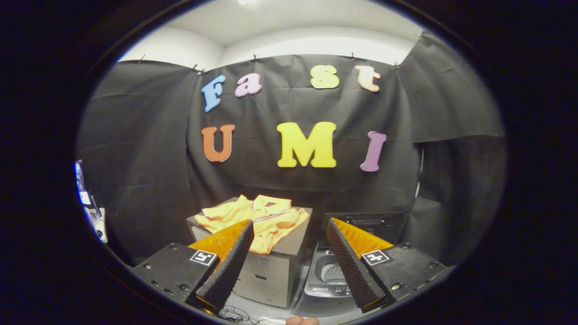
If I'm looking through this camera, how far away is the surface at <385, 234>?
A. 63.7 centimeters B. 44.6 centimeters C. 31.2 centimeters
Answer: B.
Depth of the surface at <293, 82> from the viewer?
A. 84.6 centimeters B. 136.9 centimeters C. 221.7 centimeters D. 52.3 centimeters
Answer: A.
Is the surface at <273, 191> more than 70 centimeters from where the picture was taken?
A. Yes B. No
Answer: A.
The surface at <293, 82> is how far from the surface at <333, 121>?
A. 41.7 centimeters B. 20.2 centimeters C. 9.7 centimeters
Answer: A.
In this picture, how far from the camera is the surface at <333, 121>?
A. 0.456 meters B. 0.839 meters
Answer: B.
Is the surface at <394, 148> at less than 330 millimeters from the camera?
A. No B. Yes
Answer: A.
